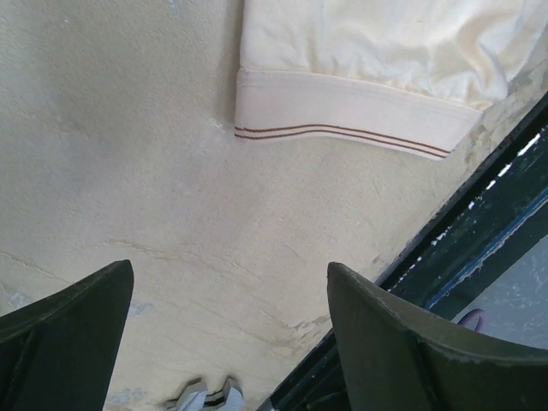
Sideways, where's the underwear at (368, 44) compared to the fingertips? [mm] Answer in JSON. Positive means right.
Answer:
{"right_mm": 71}
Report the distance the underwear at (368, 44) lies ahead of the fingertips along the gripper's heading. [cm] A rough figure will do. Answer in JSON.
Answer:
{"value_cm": 11}
